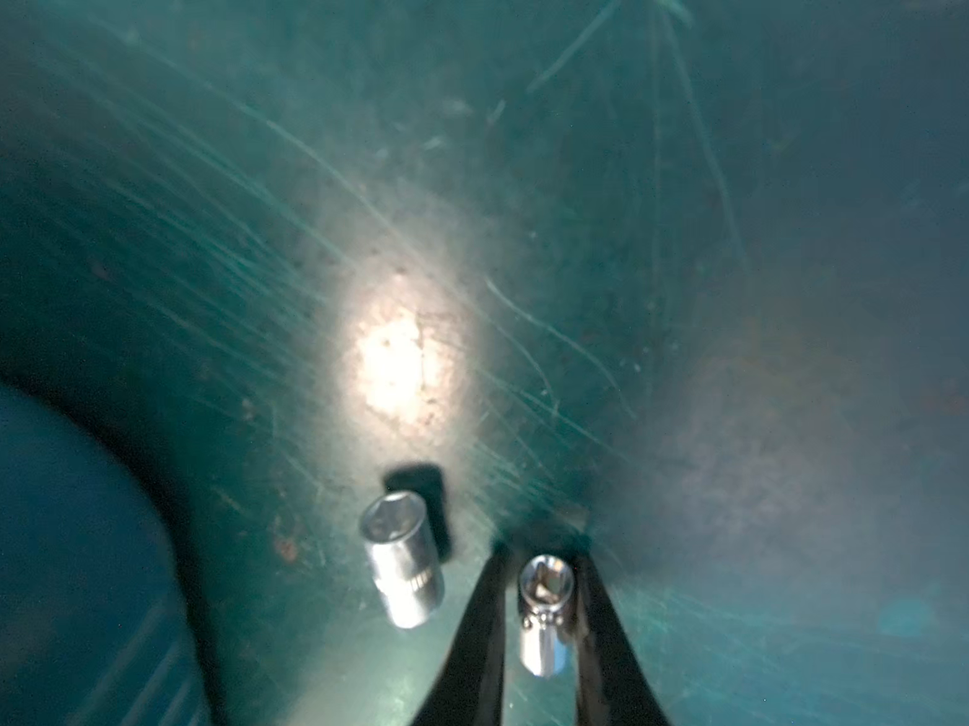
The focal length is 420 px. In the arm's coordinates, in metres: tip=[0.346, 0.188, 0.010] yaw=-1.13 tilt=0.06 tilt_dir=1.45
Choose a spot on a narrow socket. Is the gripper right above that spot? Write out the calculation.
Narrow socket: at (543, 611)
Spot straight below the gripper: (523, 598)
Error right in the picture ≈ 0.005 m
Error up in the picture ≈ 0.009 m, ignoring height (the point only appears below the landing spot because of the viewpoint)
Picture right, in the arm's axes = (cos(yaw), sin(yaw)) = (cos(-1.13), sin(-1.13)) = (0.427, -0.904)
Picture up, in the arm's axes = (-sin(yaw), cos(yaw)) = (0.904, 0.427)
Move = error right × picture right + error up × picture up = 0.005 × (0.427, -0.904) + 0.009 × (0.904, 0.427) = (0.010, -0.001) m
New position = tip + move = (0.346, 0.188) + (0.010, -0.001) = (0.356, 0.187) m
Distance to move = √(0.010² + (-0.001)²) = 0.010 m
Lined up (within 0.02 m)? 0.010 < 0.02, so yes
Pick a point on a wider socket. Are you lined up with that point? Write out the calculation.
Wider socket: at (401, 564)
Spot straight below the gripper: (523, 598)
Error right in the picture ≈ -0.022 m
Error up in the picture ≈ 0.022 m
Picture right, in the arm's axes = (cos(yaw), sin(yaw)) = (cos(-1.13), sin(-1.13)) = (0.427, -0.904)
Picture up, in the arm's axes = (-sin(yaw), cos(yaw)) = (0.904, 0.427)
Move = error right × picture right + error up × picture up = -0.022 × (0.427, -0.904) + 0.022 × (0.904, 0.427) = (0.010, 0.029) m
New position = tip + move = (0.346, 0.188) + (0.010, 0.029) = (0.356, 0.217) m
Distance to move = √(0.010² + 0.029²) = 0.031 m
Lined up (within 0.02 m)? 0.031 ≥ 0.02, so no
